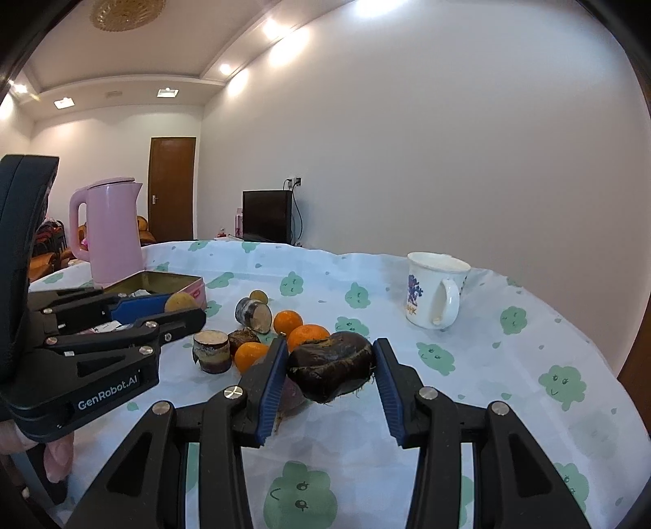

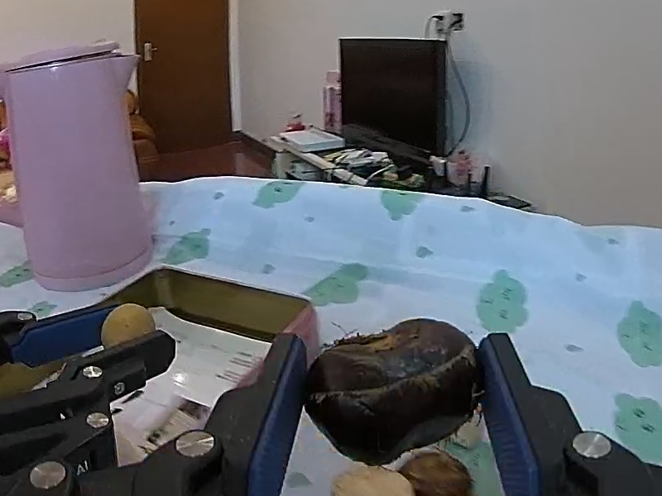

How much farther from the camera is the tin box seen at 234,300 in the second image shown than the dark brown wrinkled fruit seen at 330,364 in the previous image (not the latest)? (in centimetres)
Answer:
26.4 cm
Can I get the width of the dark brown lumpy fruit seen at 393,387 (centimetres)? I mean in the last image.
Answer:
3.9 cm
